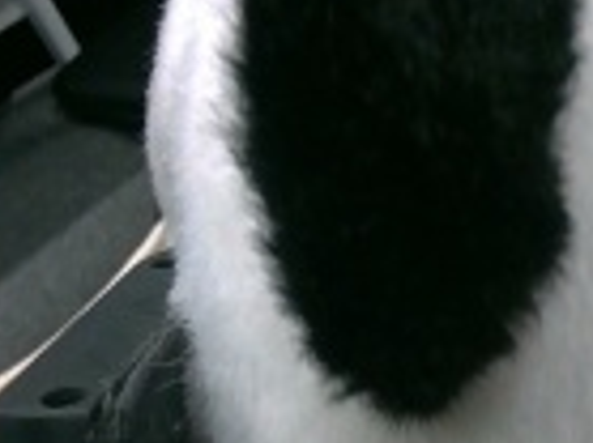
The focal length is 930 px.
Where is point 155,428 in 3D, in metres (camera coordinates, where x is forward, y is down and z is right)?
(0.085, 0.018, -0.012)

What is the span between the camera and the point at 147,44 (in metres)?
1.30

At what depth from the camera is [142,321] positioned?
9.2cm

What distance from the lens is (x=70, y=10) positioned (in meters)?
2.05

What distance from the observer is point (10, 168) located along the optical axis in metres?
2.04

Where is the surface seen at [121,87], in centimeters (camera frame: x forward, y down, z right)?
(123.6, -16.0, -20.3)

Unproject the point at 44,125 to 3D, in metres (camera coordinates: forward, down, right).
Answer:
(2.134, -0.192, -0.503)

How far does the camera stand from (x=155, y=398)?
0.09m

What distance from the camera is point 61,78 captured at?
4.315 feet

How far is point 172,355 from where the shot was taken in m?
0.09

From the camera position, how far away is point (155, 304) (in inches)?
3.75

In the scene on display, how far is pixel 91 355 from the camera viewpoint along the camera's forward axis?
0.09 metres
